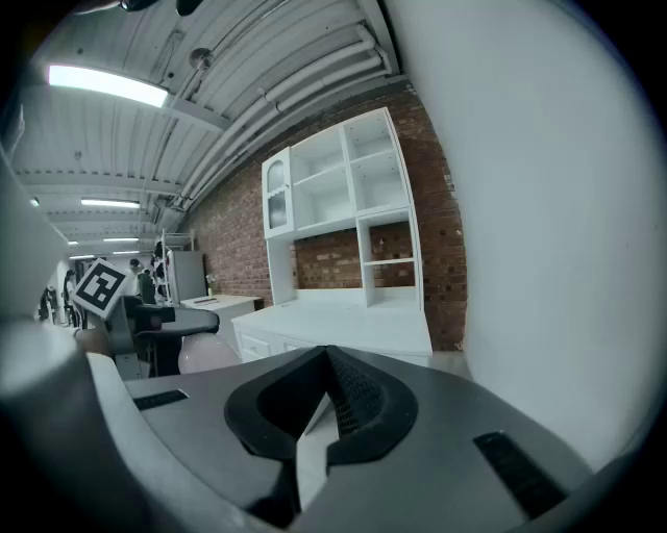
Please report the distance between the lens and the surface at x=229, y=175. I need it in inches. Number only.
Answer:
73.5
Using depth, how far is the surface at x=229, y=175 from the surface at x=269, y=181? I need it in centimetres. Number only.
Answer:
147.2
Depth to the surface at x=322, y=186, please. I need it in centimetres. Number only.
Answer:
104.3
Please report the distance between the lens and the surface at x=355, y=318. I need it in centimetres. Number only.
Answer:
74.6
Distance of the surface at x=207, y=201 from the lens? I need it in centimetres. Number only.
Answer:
223.5
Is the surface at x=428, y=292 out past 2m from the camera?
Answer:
no
